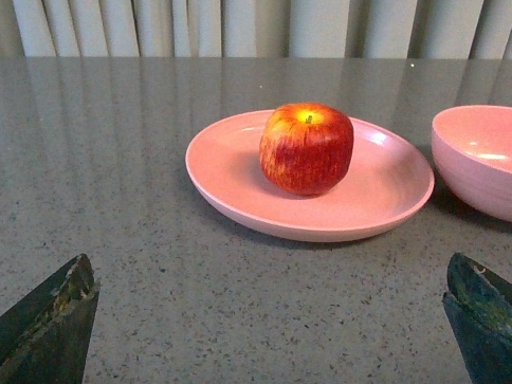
<question>After mirroring the image top-to-bottom, on which side of the gripper, left or right, would the apple sit?</question>
<answer>right</answer>
<question>To close the horizontal gap between the apple and the gripper by moving only the apple, should it be shifted left or right?</question>
<answer>left</answer>
